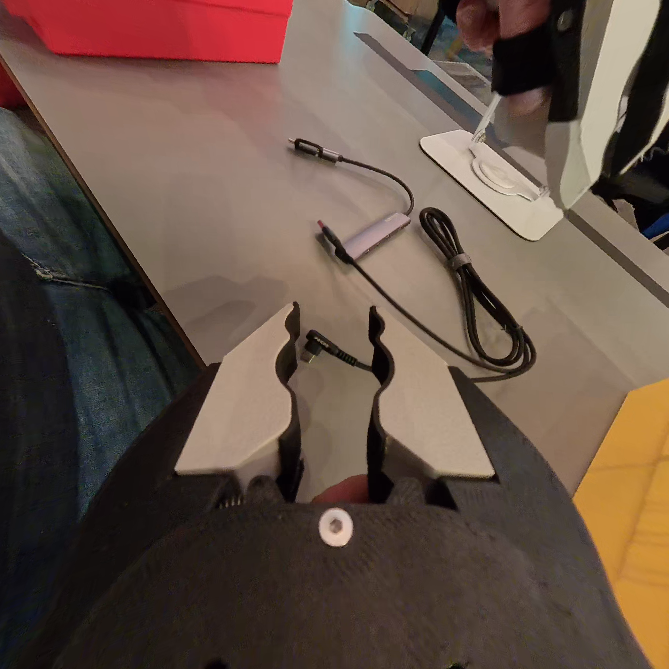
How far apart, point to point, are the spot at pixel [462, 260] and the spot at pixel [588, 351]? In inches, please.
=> Around 6.9 in.
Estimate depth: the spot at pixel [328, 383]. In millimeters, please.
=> Its depth is about 198 mm.
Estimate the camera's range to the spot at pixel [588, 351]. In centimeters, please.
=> It's about 30.5 cm away.
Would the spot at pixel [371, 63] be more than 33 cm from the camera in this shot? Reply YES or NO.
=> YES
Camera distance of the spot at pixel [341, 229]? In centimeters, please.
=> That's 27.9 cm.
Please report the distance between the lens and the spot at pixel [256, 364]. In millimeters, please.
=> Depth: 92 mm.
